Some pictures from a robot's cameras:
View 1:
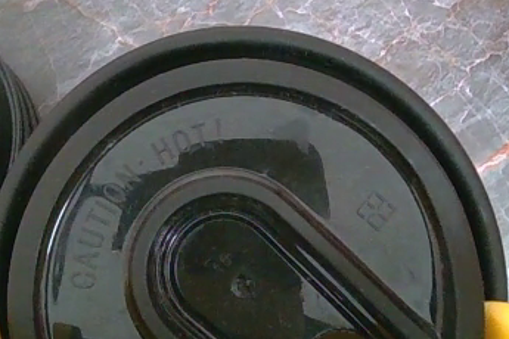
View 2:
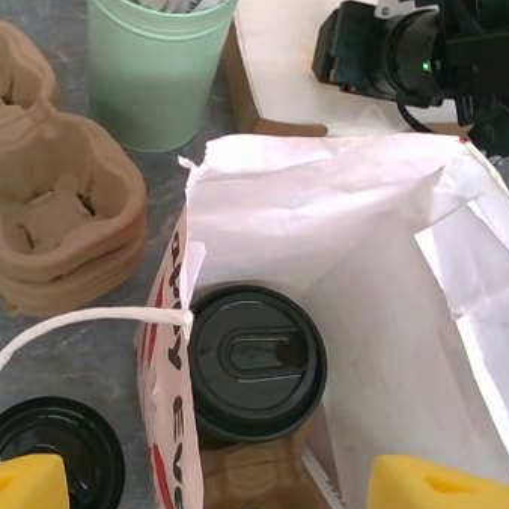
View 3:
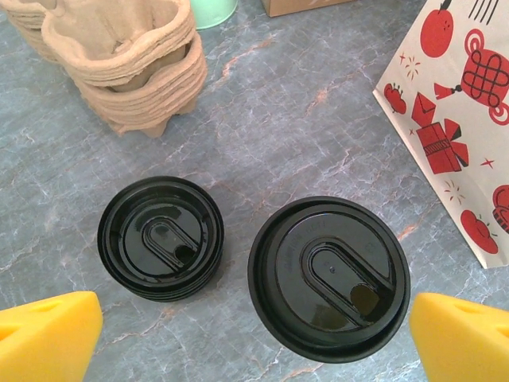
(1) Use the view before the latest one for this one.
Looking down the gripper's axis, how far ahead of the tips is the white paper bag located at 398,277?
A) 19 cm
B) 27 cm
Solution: A
